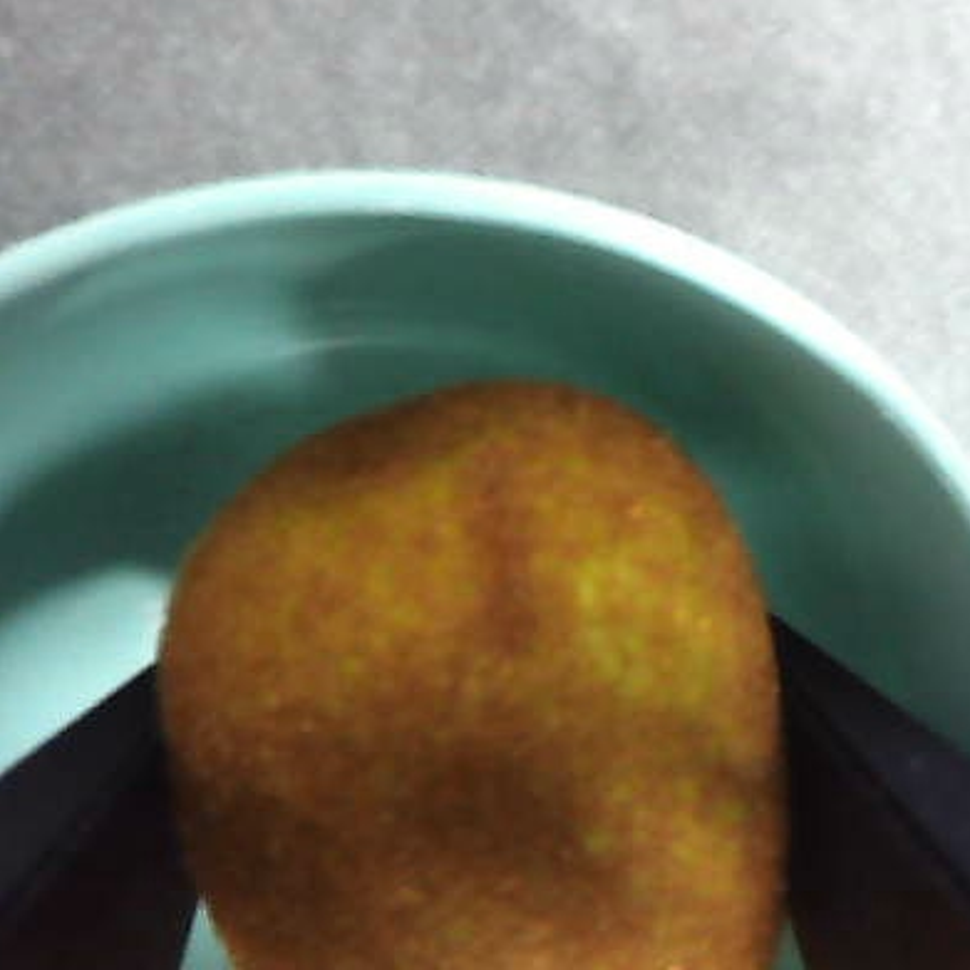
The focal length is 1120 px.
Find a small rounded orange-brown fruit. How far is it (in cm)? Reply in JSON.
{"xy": [470, 673], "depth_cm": 7.9}
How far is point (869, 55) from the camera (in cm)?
14.2
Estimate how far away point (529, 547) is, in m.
0.084
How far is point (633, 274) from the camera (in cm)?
9.3
